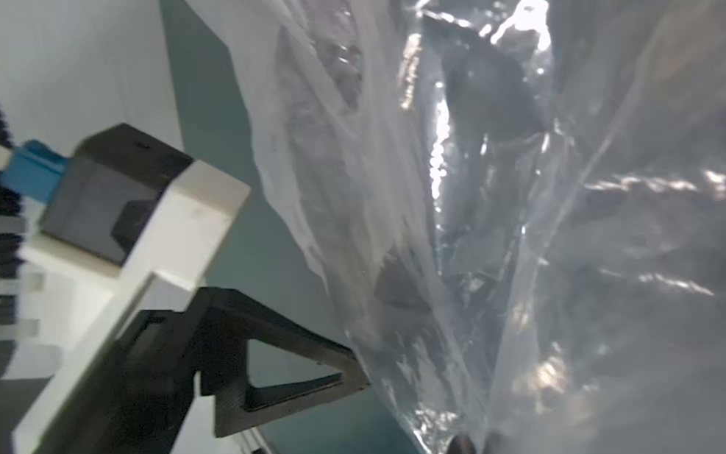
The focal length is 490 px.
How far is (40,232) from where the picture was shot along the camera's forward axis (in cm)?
16.6

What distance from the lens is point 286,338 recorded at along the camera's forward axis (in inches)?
9.72

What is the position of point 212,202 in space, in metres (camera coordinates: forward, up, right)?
(0.165, 0.008, -0.044)

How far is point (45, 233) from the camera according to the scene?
0.166 m

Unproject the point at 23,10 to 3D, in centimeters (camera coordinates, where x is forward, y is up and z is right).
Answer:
(55.5, 20.4, -32.9)

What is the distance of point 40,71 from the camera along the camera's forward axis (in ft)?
1.868

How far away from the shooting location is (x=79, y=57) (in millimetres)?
584

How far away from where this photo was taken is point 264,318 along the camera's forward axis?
24.7 cm

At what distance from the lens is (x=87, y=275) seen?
0.166 m

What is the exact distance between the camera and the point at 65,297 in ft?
0.567

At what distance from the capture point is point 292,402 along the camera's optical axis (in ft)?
0.802

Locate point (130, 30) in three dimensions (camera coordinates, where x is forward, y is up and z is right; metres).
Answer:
(0.604, 0.208, -0.253)
